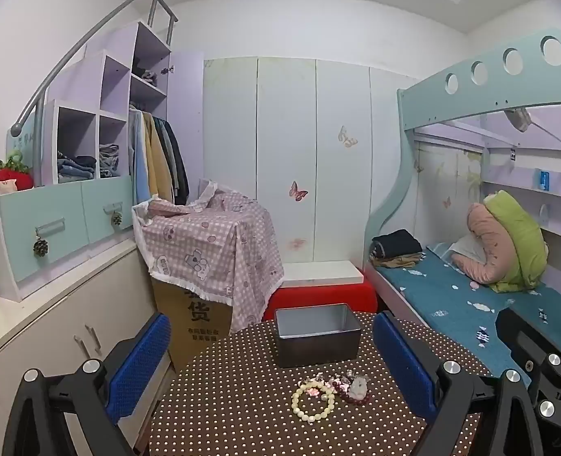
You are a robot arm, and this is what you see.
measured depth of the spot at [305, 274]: 158 cm
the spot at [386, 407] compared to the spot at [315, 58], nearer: the spot at [386, 407]
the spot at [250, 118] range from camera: 158 cm
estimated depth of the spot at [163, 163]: 121 cm
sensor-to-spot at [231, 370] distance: 38 cm
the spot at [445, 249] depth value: 163 cm
